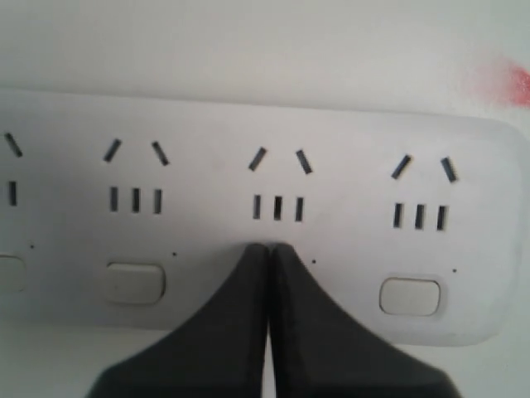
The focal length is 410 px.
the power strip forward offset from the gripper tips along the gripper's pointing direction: 0.9 cm
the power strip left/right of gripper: Left
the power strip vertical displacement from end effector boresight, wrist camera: Up 2.6 cm
